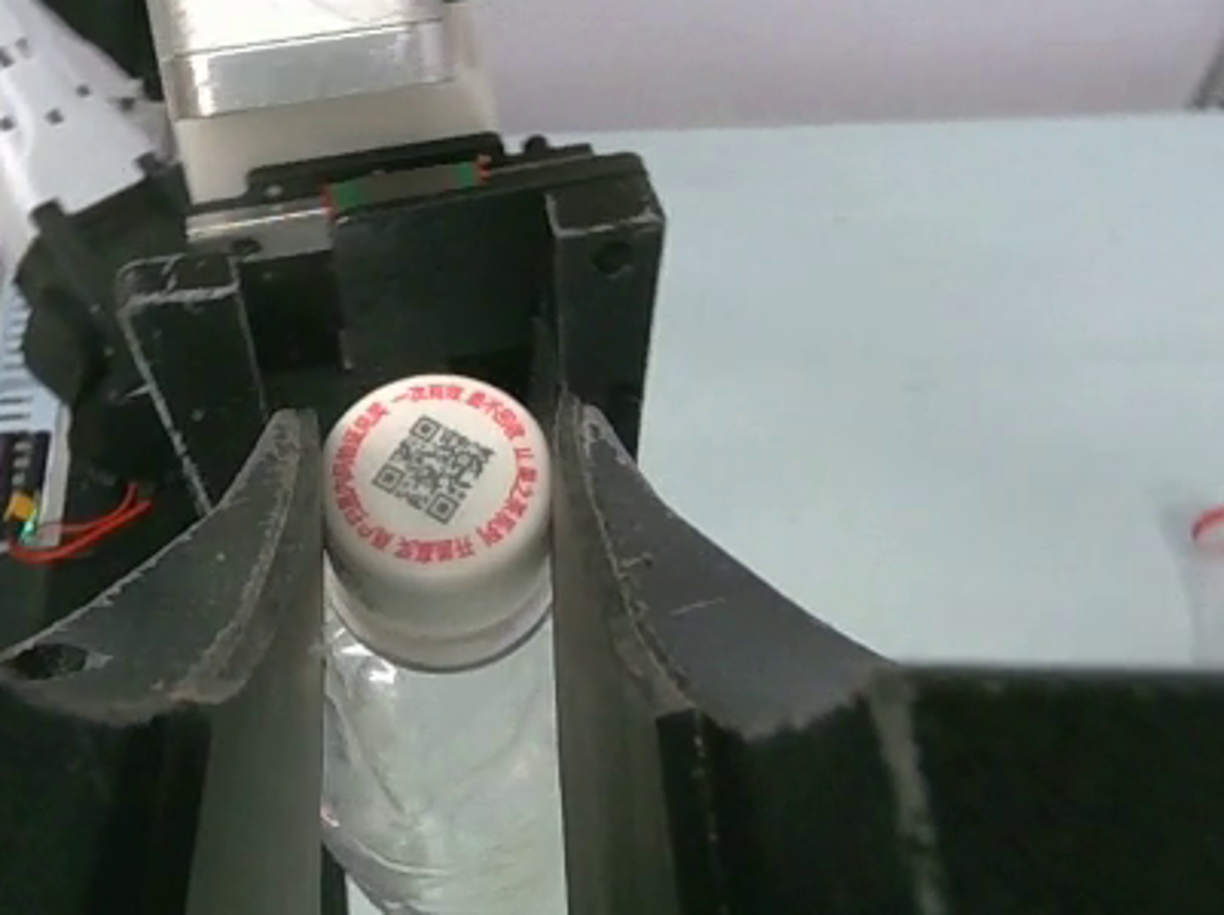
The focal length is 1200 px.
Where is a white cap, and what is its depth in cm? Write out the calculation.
Pixel: (438, 459)
Opposite edges: (438, 376), (438, 666)
Size in pixels = 666 - 376 = 290 px
Physical size ≈ 3.3 cm
Depth = focal length · physical size / size in pixels = 1200 · 3.3 / 290 = 13.7 cm
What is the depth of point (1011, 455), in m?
0.58
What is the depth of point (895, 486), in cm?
56.8
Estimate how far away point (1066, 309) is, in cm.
67.0
